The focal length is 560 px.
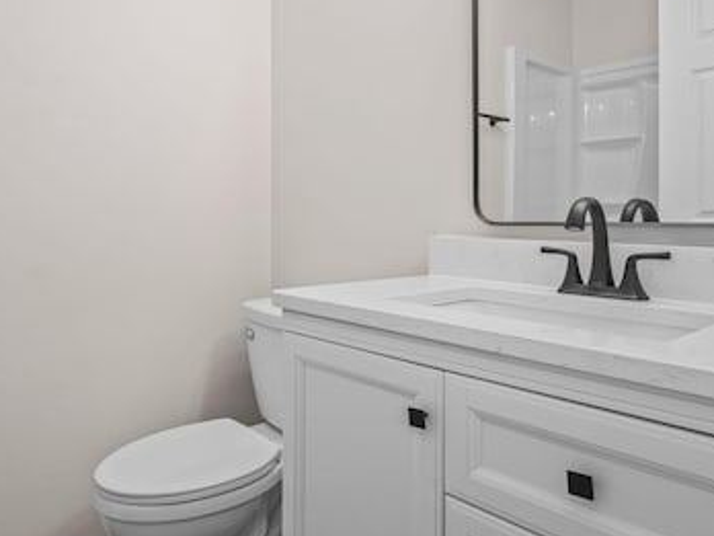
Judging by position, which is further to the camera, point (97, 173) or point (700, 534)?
point (97, 173)

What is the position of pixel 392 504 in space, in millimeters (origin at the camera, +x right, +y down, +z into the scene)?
(46, 379, 990)

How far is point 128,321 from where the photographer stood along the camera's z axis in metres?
1.61

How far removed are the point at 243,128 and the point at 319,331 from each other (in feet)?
3.37

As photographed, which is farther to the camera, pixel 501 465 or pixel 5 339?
pixel 5 339

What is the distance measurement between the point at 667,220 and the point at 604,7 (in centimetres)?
46

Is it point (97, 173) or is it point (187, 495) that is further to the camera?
point (97, 173)

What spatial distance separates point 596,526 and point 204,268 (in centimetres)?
132

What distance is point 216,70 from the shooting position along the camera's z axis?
176 centimetres

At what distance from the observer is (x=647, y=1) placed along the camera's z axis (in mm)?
1203

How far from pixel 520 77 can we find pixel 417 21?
347 mm

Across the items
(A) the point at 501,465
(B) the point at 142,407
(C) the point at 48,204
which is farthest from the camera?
(B) the point at 142,407

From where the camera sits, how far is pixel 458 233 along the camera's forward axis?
1509 mm

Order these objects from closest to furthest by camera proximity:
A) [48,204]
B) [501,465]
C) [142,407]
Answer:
[501,465]
[48,204]
[142,407]

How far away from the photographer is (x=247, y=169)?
6.23ft

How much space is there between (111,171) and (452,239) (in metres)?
0.97

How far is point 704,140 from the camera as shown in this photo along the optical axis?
1.16 meters

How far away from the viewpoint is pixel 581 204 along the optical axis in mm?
1159

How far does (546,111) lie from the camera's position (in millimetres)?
1357

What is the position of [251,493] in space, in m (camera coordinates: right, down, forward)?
(-0.26, 0.52, 1.34)

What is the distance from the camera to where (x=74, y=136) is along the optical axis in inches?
56.3

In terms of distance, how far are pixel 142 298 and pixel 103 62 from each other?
0.71 metres

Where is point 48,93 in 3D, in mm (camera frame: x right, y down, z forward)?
(-840, -473, 1361)
